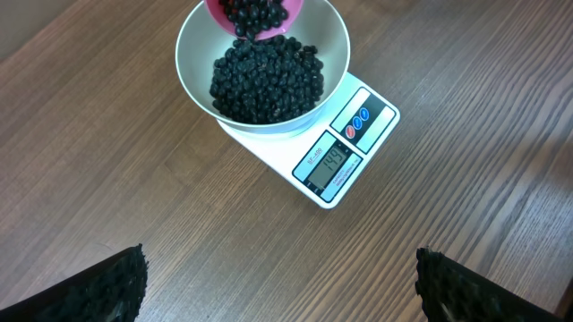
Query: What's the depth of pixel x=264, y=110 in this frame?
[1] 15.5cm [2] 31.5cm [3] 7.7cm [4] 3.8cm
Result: 2
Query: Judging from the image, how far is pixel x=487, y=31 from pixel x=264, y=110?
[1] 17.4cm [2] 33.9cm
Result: 2
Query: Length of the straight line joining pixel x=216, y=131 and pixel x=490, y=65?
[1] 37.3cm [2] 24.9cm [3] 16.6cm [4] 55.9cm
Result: 1
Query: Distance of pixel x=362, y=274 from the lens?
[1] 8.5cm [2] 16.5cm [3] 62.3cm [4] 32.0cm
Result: 4
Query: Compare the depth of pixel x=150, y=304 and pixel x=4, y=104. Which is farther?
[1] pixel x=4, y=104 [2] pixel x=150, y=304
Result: 1
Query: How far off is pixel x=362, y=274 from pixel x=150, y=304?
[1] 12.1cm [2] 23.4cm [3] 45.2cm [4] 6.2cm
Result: 2
